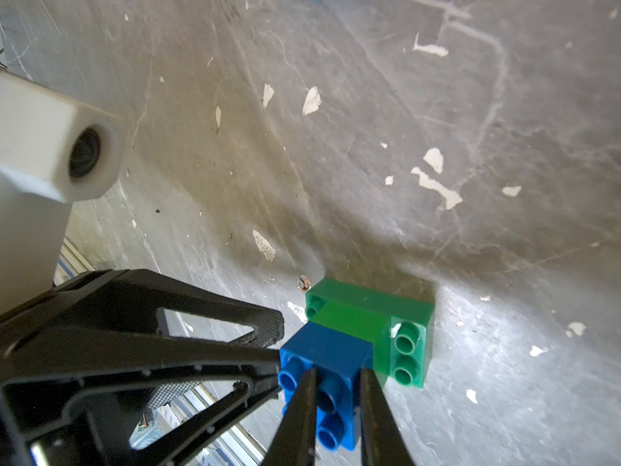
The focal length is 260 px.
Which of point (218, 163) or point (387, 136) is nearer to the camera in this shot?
point (387, 136)

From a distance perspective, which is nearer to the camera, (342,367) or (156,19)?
(342,367)

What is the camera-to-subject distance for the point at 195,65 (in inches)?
6.62

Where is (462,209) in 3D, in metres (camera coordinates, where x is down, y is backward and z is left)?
(-0.009, -0.103, -0.063)

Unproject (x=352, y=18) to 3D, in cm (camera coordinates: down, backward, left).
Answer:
(-8.4, -10.9, -1.8)

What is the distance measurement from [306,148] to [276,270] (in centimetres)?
7.5

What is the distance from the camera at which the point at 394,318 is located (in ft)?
0.37

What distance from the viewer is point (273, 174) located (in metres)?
0.15

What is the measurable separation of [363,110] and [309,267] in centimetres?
8.4

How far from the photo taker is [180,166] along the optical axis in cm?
20.2

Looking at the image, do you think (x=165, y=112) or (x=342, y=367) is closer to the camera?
(x=342, y=367)

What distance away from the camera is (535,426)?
4.20 inches

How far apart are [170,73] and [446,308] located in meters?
0.21

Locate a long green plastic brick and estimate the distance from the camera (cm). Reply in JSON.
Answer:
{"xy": [407, 319], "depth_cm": 11.1}

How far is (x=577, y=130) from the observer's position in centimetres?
7.8

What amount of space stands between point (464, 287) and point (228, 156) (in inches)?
5.92

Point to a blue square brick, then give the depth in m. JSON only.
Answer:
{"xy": [328, 350], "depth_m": 0.099}

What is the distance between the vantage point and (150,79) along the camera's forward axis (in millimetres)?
196

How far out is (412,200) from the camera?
113 mm
